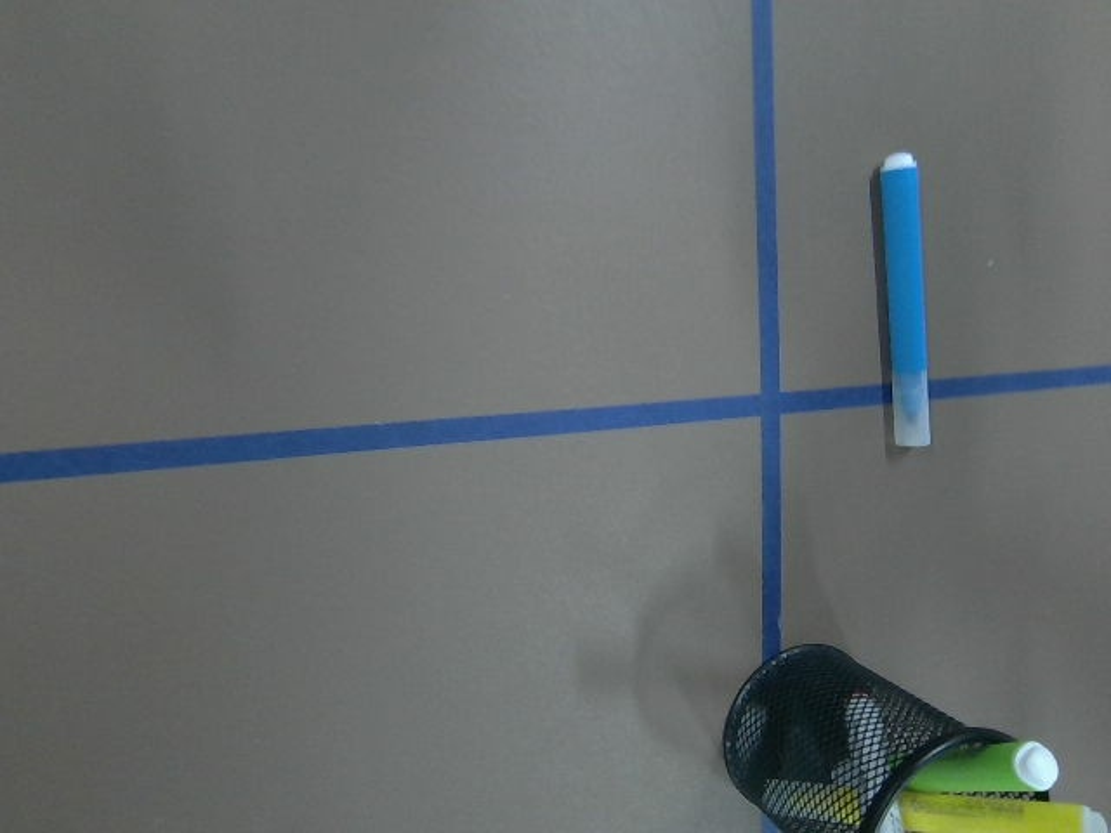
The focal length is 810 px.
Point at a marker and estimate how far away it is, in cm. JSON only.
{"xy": [900, 169], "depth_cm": 35.4}
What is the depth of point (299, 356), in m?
0.293
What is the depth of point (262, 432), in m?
0.292
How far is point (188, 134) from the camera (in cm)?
27.4
